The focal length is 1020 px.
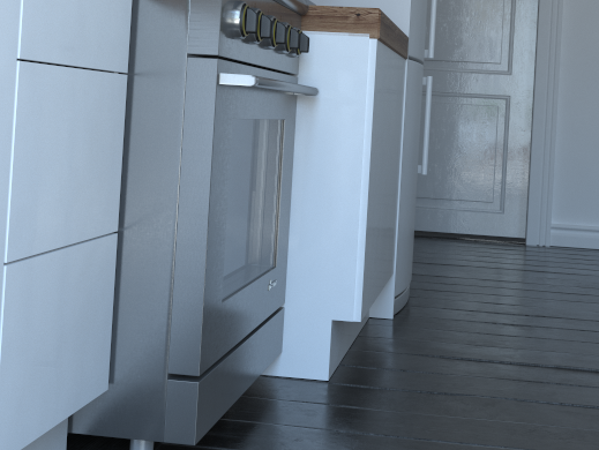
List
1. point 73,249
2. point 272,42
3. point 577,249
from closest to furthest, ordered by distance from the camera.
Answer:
1. point 73,249
2. point 272,42
3. point 577,249

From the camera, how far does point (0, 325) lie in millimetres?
1367

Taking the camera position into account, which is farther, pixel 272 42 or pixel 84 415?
pixel 272 42

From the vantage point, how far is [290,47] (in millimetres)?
2156

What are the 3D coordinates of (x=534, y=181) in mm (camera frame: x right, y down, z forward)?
(1225, -223, 5241)

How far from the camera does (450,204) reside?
214 inches

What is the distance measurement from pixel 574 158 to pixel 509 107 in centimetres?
43

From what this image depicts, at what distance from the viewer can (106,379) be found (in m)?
1.76

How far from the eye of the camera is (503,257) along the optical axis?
4.73m

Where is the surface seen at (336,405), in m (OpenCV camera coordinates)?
(0.08, 0.38, 2.25)

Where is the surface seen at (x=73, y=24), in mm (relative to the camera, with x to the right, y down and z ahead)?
(-329, -292, 1479)

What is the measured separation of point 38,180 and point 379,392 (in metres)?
1.18

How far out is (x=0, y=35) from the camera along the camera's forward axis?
127cm

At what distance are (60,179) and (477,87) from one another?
4100mm

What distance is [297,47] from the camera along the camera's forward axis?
215cm

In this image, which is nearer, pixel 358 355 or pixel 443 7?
pixel 358 355

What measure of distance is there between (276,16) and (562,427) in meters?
1.04

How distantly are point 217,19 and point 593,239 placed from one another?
392 cm

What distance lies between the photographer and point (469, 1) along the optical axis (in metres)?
5.29

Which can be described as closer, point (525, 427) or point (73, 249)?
point (73, 249)

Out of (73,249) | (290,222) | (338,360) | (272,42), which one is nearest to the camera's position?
(73,249)

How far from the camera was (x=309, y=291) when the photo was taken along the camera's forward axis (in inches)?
95.6

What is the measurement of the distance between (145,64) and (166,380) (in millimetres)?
532
